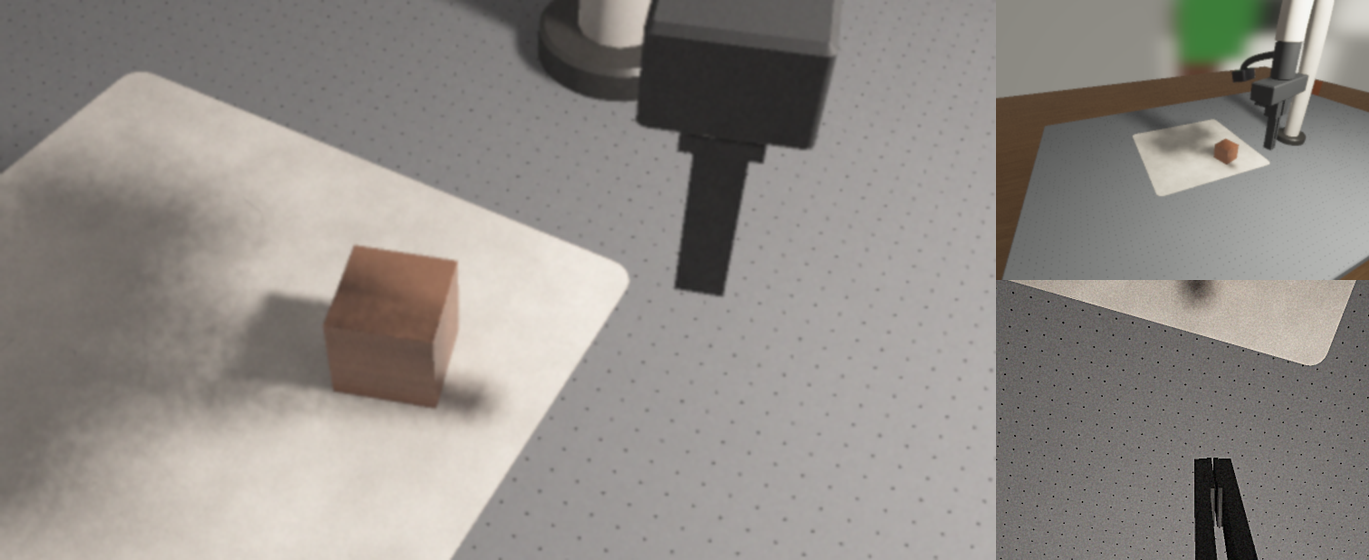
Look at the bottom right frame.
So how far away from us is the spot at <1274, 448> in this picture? Estimated at 0.258 m.
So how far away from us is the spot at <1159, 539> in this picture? Estimated at 0.291 m.
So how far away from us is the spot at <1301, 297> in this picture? Estimated at 0.214 m.
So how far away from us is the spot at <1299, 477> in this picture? Estimated at 0.268 m.
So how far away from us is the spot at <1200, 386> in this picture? Estimated at 0.240 m.
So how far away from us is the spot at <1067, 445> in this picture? Estimated at 0.258 m.
